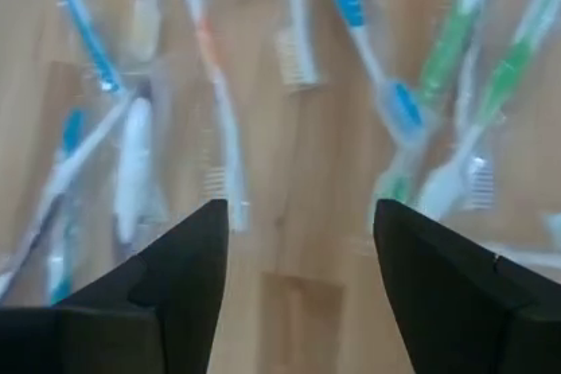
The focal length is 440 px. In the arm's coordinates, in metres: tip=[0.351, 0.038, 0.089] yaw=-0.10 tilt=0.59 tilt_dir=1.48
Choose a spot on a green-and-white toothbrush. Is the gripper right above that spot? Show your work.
Green-and-white toothbrush: at (444, 190)
Going straight down, the gripper lands at: (293, 227)
Offset right in the image ≈ 0.074 m
Offset up in the image ≈ 0.017 m
Image right, in the arm's axes = (cos(yaw), sin(yaw)) = (cos(-0.10), sin(-0.10)) = (0.995, -0.100)
Image up, in the arm's axes = (-sin(yaw), cos(yaw)) = (0.100, 0.995)
Move = offset right × image right + offset up × image up = 0.074 × (0.995, -0.100) + 0.017 × (0.100, 0.995) = (0.075, 0.010) m
Goal = tip + move = (0.351, 0.038) + (0.075, 0.010) = (0.426, 0.048) m
Distance to move = √(0.075² + 0.010²) = 0.076 m
Lined up (within 0.02 m)? 0.076 ≥ 0.02, so no
